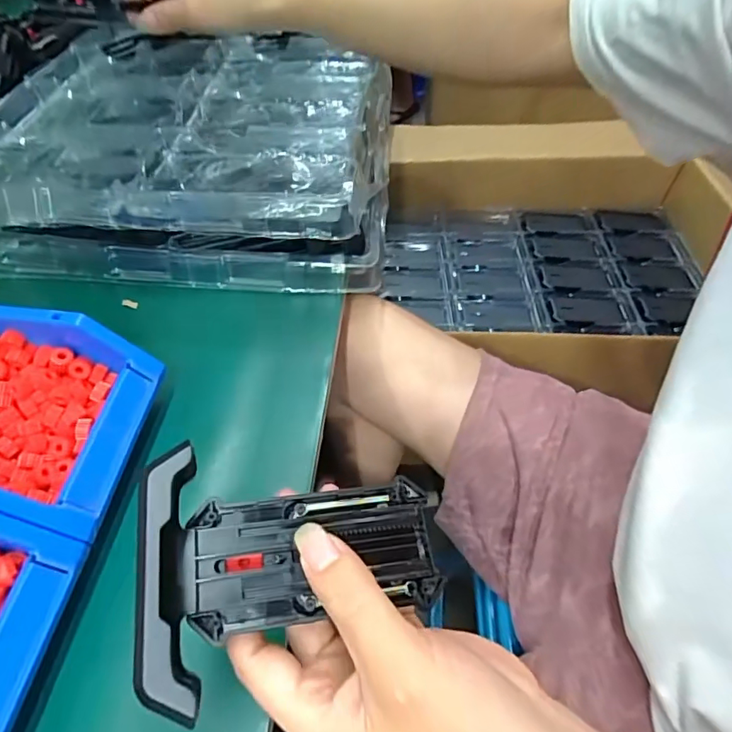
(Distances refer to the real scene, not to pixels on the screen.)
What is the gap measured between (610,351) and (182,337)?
50.0 centimetres

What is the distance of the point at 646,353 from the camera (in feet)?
2.010

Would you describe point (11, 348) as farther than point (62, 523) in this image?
Yes

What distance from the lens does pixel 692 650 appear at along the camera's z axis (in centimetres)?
32.7

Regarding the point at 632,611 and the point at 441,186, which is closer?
the point at 632,611

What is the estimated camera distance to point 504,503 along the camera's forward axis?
18.50 inches

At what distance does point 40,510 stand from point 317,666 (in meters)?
0.164

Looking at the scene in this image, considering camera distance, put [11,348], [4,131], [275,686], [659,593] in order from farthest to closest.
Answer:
[4,131], [659,593], [11,348], [275,686]

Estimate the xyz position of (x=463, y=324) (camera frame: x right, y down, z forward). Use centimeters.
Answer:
(14.4, -6.4, 74.2)

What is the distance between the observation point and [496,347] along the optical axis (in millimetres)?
630

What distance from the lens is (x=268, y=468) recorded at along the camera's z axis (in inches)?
12.99

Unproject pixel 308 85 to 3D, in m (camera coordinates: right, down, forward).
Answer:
(-0.058, -0.281, 0.472)

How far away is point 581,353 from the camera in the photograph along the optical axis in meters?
0.623

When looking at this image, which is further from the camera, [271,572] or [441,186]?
[441,186]

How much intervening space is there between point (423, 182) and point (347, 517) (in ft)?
2.466

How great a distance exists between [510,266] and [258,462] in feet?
2.030

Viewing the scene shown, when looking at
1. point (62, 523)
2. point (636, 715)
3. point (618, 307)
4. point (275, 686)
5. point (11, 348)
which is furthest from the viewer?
point (618, 307)

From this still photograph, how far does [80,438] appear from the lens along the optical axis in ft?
0.975

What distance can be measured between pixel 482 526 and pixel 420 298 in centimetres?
38.4

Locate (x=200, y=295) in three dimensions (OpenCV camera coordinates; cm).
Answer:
(-14.3, -6.1, 40.7)

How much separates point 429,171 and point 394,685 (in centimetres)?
81.6

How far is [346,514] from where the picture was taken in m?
0.220

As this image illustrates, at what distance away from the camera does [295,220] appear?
1.170ft
